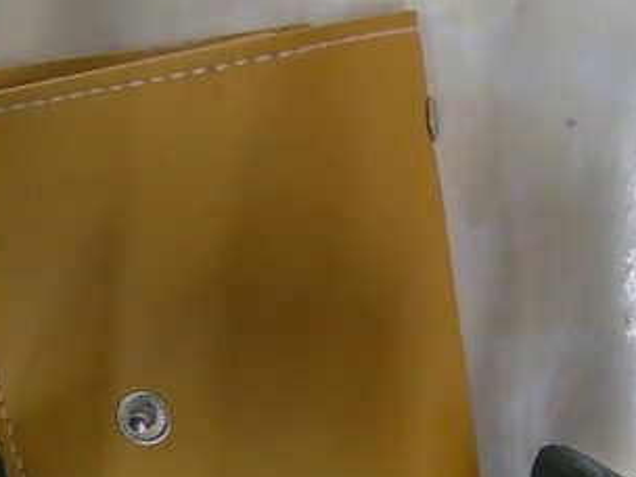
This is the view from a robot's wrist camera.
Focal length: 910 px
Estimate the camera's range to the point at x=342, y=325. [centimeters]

13.3

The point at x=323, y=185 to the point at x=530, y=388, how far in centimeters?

5.1

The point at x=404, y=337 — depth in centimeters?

13.3

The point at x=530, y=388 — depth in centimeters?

14.9

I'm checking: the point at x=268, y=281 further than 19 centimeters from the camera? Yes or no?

No.

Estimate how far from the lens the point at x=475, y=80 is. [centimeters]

14.2

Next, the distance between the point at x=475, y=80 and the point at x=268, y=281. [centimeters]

4.5

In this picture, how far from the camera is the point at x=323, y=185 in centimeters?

12.9

